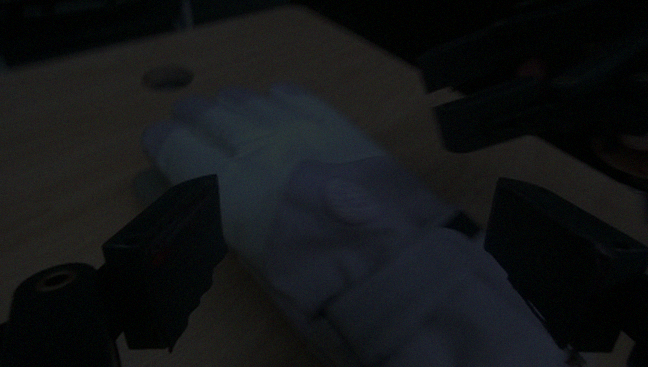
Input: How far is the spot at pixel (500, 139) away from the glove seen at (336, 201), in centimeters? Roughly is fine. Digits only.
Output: 8
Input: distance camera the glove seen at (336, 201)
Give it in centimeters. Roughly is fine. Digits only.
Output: 16
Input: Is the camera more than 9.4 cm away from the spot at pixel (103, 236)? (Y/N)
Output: Y
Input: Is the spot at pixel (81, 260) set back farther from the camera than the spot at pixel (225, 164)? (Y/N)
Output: Y
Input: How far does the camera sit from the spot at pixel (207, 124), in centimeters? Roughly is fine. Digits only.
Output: 19
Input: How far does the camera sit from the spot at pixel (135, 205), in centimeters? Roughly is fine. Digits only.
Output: 23
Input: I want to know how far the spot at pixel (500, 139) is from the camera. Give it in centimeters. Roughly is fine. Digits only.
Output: 14
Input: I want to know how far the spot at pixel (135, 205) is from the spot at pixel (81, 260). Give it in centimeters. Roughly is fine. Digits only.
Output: 5
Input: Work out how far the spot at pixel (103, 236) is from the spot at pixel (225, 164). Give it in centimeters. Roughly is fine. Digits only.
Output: 11
